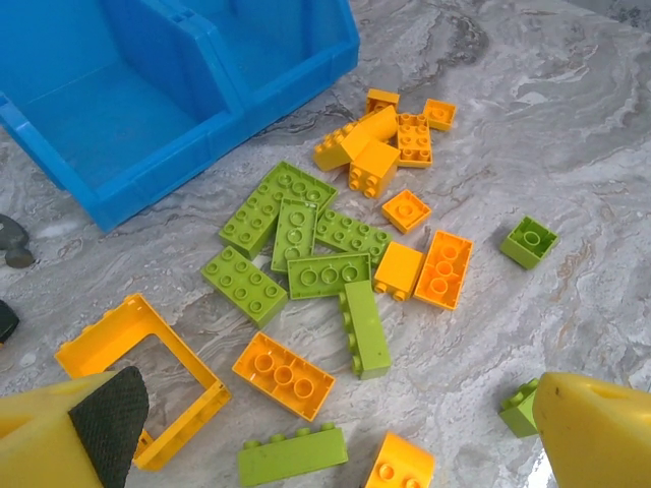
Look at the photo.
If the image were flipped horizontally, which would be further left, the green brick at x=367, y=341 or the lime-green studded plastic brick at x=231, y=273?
the green brick
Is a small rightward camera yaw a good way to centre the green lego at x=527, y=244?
yes
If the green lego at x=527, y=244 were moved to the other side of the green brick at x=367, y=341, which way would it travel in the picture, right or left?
left
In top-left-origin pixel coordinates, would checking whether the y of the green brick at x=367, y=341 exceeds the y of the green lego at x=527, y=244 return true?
yes
